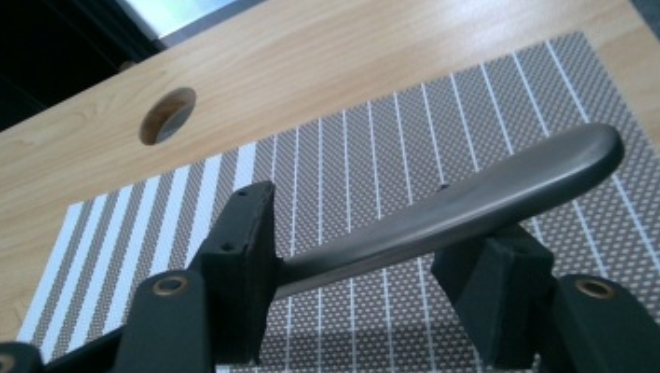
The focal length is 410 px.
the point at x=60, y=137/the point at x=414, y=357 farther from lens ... The point at x=60, y=137.
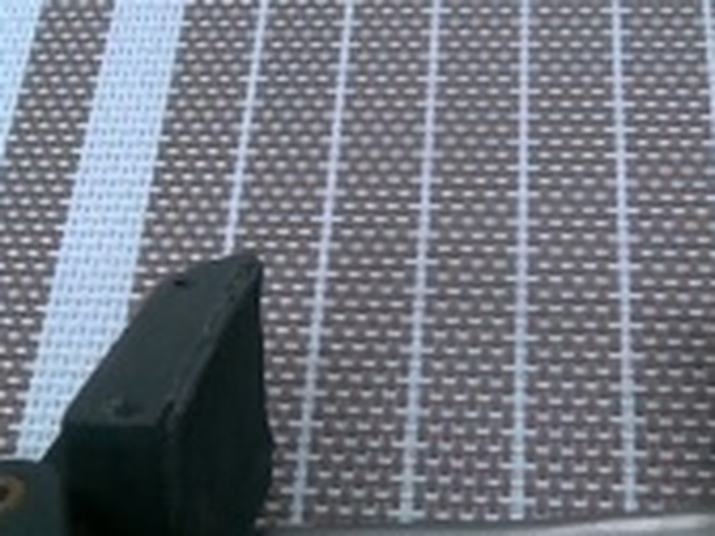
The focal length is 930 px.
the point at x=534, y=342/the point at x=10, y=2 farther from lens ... The point at x=10, y=2.
